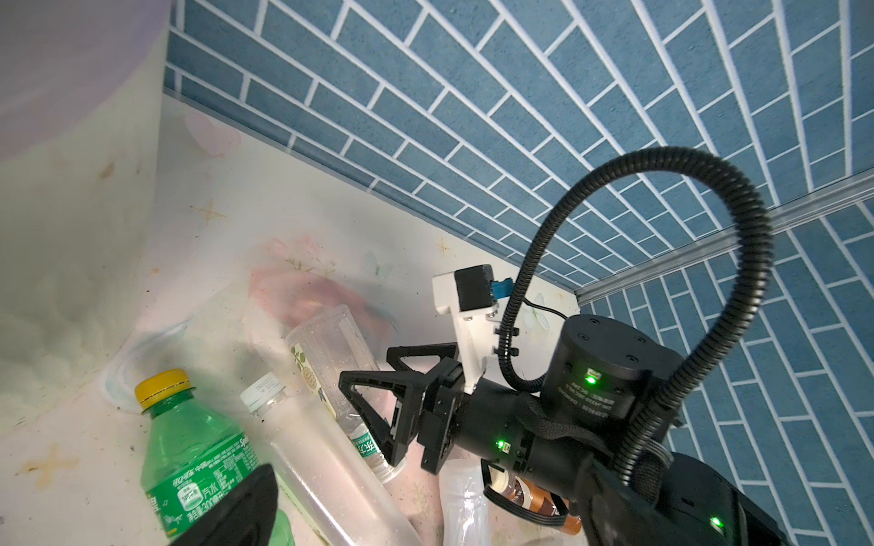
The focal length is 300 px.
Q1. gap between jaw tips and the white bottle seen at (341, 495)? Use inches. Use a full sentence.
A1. The Euclidean distance from the gripper fingertips to the white bottle seen at (341, 495) is 10 in.

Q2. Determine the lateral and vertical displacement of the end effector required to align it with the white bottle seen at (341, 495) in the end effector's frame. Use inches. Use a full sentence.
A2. Move the gripper 3 in to the left and 8 in down.

